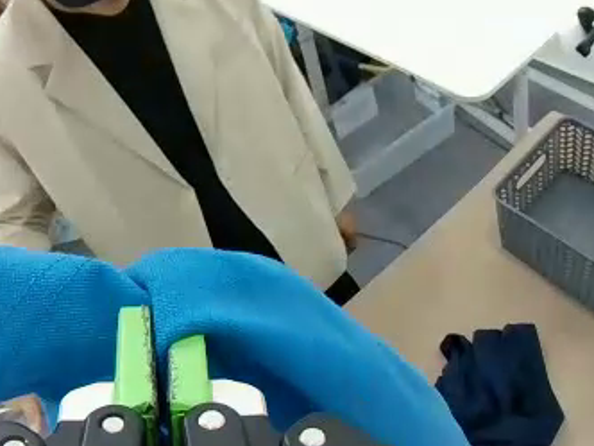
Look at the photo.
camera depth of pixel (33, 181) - 80 cm
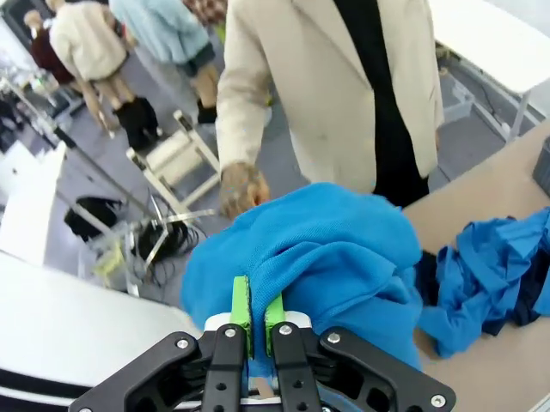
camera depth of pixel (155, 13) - 122 cm
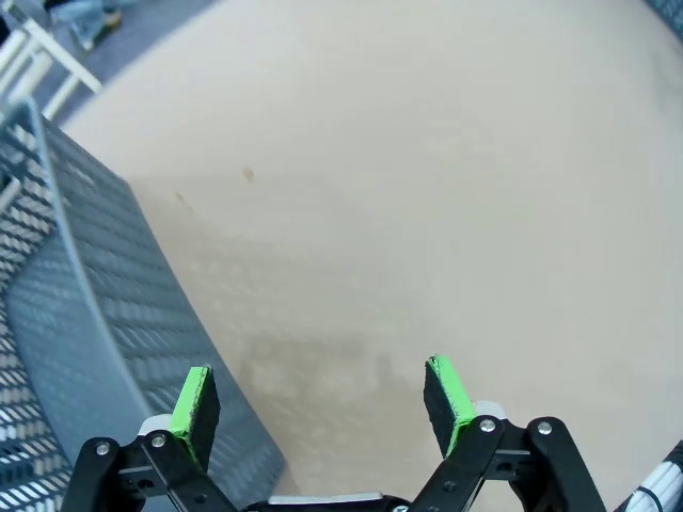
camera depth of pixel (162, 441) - 9 cm
